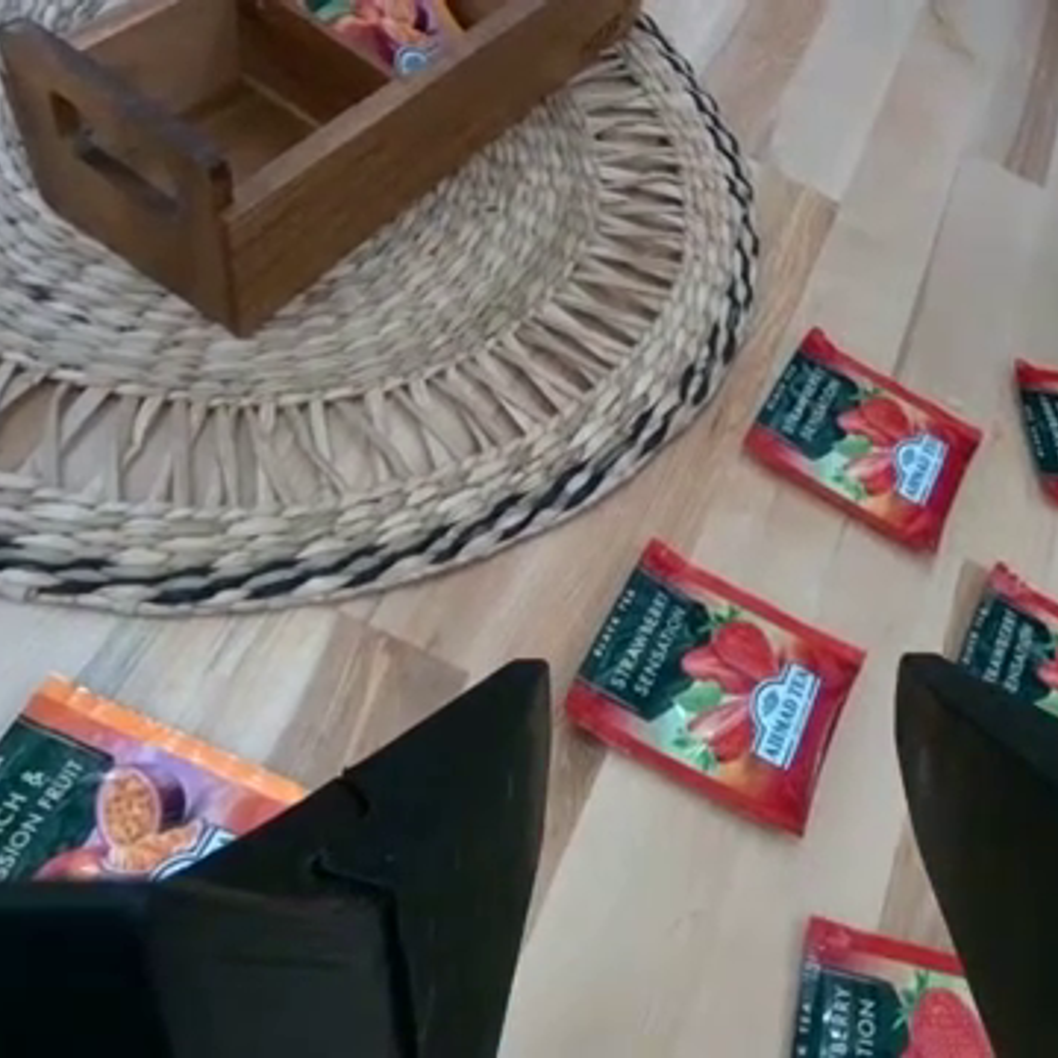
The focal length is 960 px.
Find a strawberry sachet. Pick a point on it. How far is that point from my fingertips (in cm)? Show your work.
Where the fingertips would meet: pixel (731, 704), depth: about 11.0 cm
Strawberry sachet: pixel (709, 683), depth: about 27.9 cm
Forward = object depth - fingertip depth = 27.9 - 11.0 = 16.9 cm
Right of the fingertips: about 0.9 cm
Down from the fingertips: about 2.3 cm
Distance = sqrt(forward^2 + right^2 + down^2) = sqrt(16.9^2 + 0.9^2 + 2.3^2) = 17.1 cm
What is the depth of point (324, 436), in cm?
28.5
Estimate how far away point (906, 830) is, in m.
0.28
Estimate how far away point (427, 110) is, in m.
0.31
